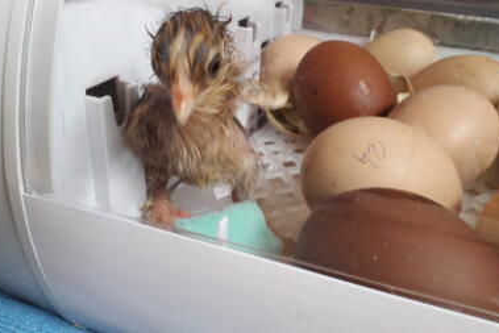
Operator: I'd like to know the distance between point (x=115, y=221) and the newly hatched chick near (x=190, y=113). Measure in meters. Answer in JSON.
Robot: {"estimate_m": 0.043}
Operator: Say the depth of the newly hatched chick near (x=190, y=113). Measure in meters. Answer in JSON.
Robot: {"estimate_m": 0.264}
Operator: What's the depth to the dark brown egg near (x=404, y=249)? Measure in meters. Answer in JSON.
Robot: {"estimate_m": 0.232}
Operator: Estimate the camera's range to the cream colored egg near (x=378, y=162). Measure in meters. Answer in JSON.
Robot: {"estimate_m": 0.265}
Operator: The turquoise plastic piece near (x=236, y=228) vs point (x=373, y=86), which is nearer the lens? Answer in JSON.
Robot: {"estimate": "turquoise plastic piece near (x=236, y=228)"}
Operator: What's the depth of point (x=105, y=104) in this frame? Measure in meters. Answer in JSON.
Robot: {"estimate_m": 0.270}
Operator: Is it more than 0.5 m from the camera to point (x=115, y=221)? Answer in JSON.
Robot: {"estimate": false}
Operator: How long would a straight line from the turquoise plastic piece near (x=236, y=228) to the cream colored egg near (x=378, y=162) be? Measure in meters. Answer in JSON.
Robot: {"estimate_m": 0.051}
